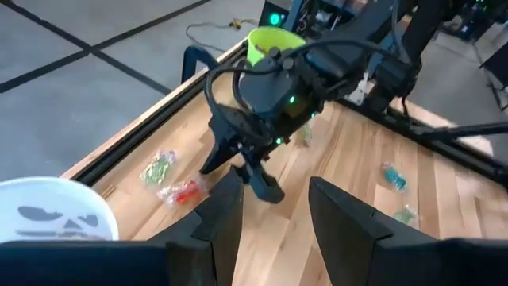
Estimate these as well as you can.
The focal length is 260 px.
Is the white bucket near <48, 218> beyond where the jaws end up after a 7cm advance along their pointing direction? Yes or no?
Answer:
yes
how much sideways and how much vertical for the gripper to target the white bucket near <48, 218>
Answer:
left: 23.3cm / down: 11.2cm
